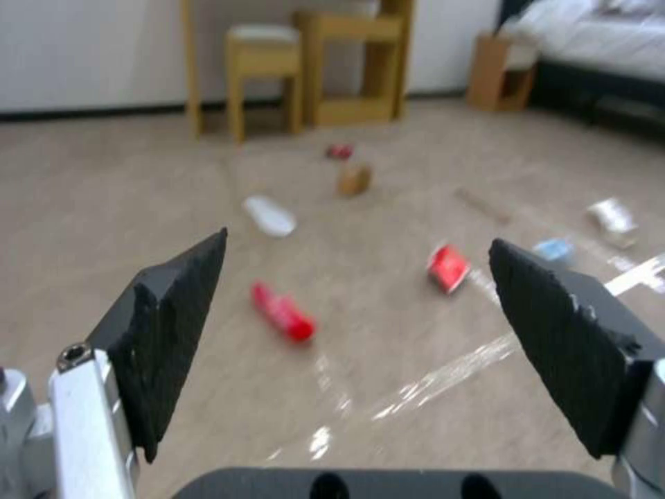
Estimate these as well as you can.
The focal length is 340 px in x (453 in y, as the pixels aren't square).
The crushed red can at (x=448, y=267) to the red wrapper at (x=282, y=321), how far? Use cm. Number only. 50
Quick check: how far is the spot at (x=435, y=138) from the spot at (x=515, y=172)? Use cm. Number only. 52
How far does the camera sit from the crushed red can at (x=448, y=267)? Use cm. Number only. 97
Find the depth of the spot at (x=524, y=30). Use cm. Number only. 280
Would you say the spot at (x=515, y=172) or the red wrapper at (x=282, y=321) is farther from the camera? spot at (x=515, y=172)
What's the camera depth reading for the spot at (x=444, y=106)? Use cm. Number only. 276
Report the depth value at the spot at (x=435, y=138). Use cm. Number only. 208
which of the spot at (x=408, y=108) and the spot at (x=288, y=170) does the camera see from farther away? spot at (x=408, y=108)
